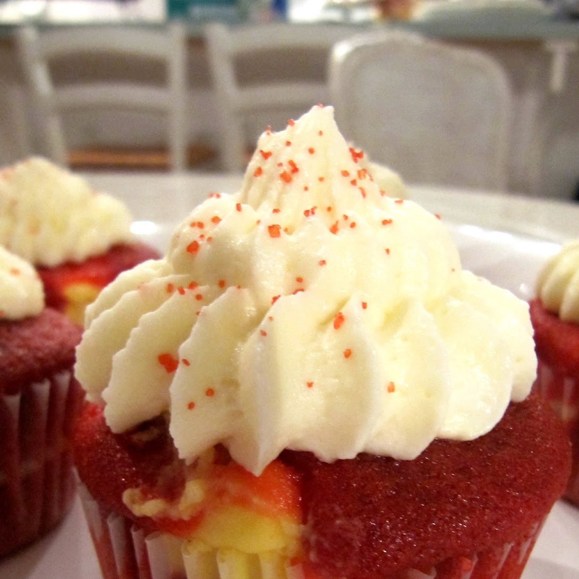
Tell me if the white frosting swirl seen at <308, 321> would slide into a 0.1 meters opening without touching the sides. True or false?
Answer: true
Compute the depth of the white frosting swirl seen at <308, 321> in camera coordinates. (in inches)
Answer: 6.3 inches
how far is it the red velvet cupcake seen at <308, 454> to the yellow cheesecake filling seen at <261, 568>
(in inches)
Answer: 0.7 inches
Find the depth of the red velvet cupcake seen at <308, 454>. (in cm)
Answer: 15.9 centimeters
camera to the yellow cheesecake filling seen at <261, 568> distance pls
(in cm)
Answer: 15.7 centimeters
